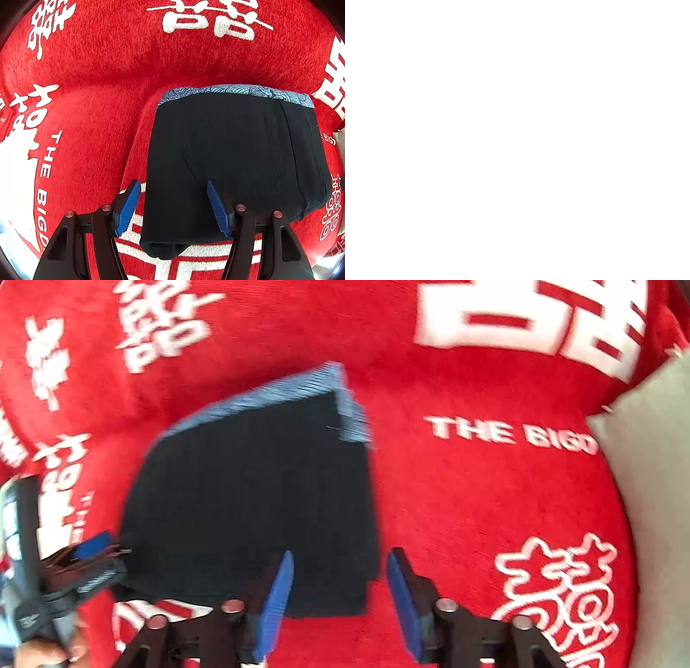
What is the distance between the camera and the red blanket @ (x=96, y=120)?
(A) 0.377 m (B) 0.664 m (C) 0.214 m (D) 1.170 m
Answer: C
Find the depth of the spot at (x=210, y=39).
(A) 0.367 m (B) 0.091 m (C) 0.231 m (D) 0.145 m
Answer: D
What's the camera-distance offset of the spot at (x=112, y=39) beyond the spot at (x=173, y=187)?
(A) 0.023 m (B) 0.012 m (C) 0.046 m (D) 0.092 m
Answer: A
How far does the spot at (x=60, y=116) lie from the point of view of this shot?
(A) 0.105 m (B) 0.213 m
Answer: B
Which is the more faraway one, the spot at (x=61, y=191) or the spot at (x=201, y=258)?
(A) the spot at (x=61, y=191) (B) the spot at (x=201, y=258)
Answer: A
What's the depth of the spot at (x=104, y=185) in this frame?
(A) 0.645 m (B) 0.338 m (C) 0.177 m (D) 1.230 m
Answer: C
